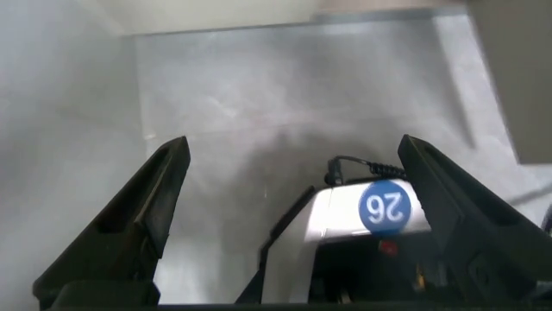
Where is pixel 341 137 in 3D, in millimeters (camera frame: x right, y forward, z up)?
(177, 740, 57)

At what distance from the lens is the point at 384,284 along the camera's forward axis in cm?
50.2

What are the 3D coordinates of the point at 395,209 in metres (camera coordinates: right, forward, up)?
(0.213, 0.494, -0.088)

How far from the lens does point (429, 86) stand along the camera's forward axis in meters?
0.763

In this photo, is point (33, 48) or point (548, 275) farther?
point (33, 48)

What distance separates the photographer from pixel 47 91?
1.289 ft

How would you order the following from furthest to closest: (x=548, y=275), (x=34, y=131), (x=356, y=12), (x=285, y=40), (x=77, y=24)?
1. (x=285, y=40)
2. (x=356, y=12)
3. (x=77, y=24)
4. (x=34, y=131)
5. (x=548, y=275)

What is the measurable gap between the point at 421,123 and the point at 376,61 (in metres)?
0.206

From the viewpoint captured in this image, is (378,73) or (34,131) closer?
(34,131)

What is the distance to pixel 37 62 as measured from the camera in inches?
14.89

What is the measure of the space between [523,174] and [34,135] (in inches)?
43.74

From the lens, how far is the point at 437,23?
2.516ft

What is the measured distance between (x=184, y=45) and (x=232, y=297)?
657 millimetres

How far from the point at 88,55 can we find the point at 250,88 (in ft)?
1.168

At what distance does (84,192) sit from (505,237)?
53.6 centimetres

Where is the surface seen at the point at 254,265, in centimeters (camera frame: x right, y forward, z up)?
(-5.1, 72.2, -27.3)

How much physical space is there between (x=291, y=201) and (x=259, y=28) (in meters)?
0.457

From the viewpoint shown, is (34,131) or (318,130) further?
(318,130)

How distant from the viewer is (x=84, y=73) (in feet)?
1.579

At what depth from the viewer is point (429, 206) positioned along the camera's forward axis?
0.103 metres

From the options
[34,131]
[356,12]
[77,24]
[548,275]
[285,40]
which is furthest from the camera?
[285,40]

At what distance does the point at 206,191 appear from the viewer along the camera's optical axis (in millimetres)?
719

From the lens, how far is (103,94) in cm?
53.9
